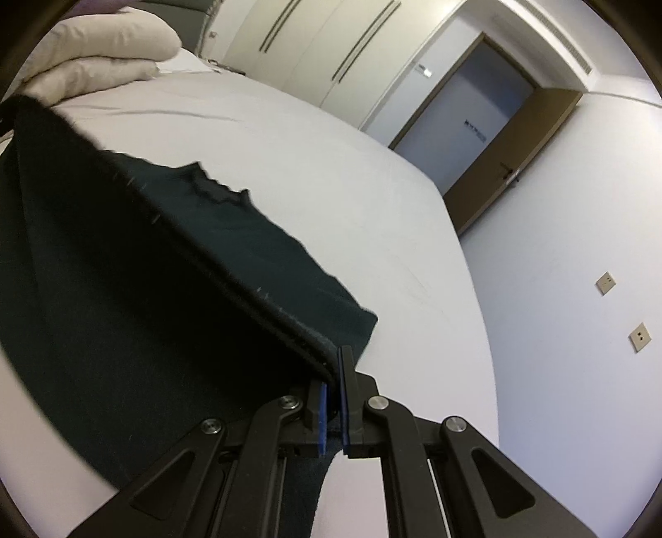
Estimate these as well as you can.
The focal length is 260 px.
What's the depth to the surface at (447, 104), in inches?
104.8in from the camera.
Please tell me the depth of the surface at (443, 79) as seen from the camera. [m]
Depth: 1.869m.
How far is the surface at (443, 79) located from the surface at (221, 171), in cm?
I get 288.1cm.
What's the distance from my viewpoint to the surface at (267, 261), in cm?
27.2cm, roughly.
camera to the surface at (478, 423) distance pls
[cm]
27.6cm or so.
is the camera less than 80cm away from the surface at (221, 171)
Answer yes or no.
Yes
